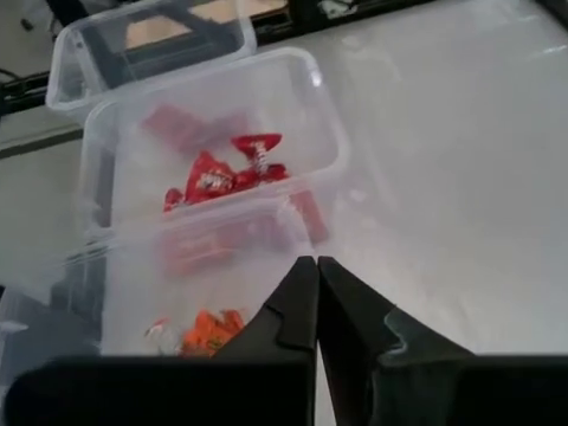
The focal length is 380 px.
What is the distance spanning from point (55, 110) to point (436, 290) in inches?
18.79

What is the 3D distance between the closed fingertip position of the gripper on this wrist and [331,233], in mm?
357

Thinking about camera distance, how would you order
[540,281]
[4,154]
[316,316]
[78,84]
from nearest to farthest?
[316,316] < [540,281] < [78,84] < [4,154]

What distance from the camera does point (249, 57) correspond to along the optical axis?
1.375 ft

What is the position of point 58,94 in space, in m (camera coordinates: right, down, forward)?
(-0.275, -0.145, 0.465)

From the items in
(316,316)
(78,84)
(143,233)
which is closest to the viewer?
(316,316)

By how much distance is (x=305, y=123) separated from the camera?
22.35 inches

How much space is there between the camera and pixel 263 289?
0.44 metres

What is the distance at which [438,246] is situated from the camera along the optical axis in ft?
1.42

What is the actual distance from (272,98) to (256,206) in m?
0.22

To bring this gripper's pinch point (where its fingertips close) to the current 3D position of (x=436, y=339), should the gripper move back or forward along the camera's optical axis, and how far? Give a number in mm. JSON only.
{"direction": "back", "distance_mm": 46}

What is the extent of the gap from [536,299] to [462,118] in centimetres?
25.8

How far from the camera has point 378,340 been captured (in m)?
0.06

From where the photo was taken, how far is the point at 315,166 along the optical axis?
0.52 meters

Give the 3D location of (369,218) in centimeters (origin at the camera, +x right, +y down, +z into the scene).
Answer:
(10.4, 0.6, 46.6)

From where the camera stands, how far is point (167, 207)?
514mm

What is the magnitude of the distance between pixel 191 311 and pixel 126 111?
0.24 meters

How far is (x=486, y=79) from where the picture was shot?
554 millimetres

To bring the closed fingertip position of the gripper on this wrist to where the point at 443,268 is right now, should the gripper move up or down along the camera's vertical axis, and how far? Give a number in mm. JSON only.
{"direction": "down", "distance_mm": 42}

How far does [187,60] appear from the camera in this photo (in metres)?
0.67

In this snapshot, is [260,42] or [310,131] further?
[260,42]

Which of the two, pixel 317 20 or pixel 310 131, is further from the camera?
pixel 317 20

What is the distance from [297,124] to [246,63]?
166 millimetres

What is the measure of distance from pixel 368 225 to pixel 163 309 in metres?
0.26

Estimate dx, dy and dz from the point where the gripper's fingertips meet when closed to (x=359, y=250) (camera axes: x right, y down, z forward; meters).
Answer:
(0.077, 0.025, 0.337)

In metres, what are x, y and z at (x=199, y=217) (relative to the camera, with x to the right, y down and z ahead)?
(-0.070, 0.003, 0.319)

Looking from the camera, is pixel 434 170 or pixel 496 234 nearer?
pixel 496 234
